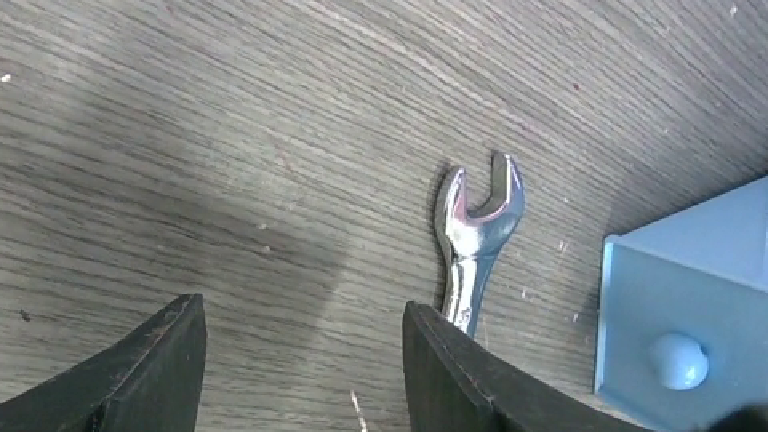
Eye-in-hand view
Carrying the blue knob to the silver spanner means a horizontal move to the left in the frame.
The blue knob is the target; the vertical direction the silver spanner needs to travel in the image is down.
